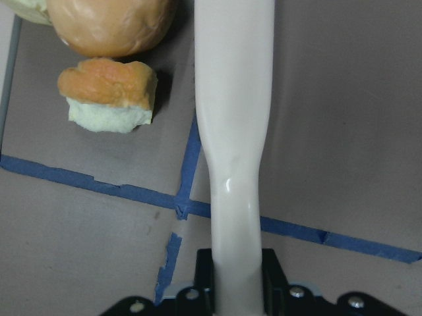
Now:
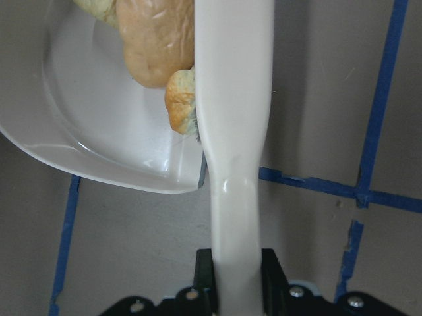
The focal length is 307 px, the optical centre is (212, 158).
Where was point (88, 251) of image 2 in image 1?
out of view
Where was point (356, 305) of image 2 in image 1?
on the gripper
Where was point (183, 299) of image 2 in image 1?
on the gripper
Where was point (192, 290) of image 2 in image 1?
on the gripper
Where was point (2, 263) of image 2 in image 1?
out of view
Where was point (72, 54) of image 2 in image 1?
out of view
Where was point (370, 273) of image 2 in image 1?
hidden
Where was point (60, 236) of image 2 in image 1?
out of view
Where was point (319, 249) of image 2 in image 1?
[133, 265]
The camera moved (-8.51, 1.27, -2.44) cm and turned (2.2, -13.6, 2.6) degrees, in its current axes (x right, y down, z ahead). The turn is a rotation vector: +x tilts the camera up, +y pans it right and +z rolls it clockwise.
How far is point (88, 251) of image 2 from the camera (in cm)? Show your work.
In image 1: out of view, so can't triangulate
Depth by eye: about 27.7 cm
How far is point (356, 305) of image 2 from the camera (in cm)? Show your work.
In image 1: it moves with the camera, so can't triangulate
Depth by eye: about 10.3 cm
